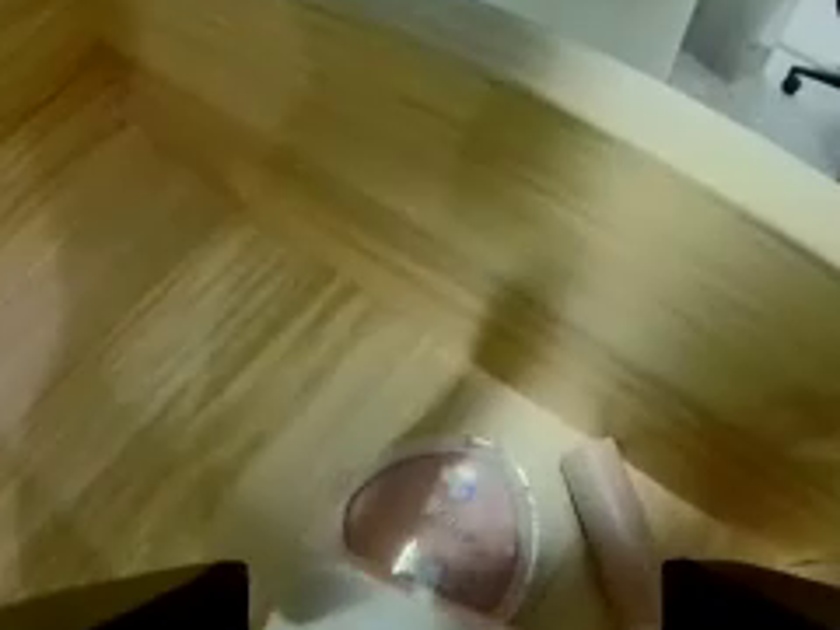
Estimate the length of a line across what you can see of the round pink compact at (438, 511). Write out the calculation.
True size ≈ 4.7 cm
Opposite edges: (365, 480), (529, 549)
Apparent size = √((529 − 365)² + (549 − 480)²) = 178 px
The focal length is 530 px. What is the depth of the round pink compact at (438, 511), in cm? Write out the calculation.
Depth = focal length × true size / apparent size = 530 × 4.7 / 178 = 14.0 cm
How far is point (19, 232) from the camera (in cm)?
14.4
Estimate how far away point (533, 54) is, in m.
0.069
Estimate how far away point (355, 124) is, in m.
0.095
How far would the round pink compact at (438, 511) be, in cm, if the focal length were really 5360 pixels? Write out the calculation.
Depth = focal length × true size / apparent size = 5360 × 4.7 / 178 = 141.5 cm
